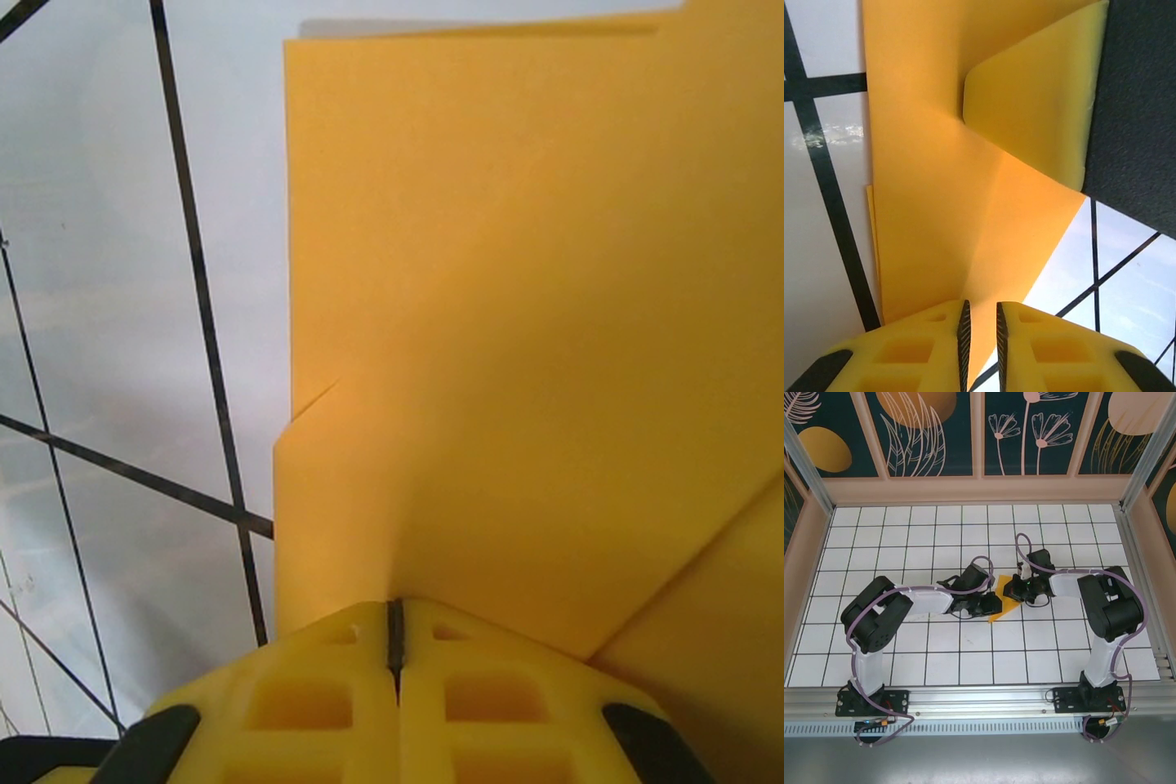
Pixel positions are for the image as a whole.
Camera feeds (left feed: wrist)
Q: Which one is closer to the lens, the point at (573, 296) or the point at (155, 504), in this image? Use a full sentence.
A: Between the point at (155, 504) and the point at (573, 296), the nearer to the camera turns out to be the point at (573, 296).
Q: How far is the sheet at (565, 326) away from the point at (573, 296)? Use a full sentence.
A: The vector from the sheet at (565, 326) to the point at (573, 296) has a length of 0.3 centimetres.
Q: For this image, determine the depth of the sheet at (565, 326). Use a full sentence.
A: Looking through the camera, the sheet at (565, 326) is about 6.6 centimetres away.
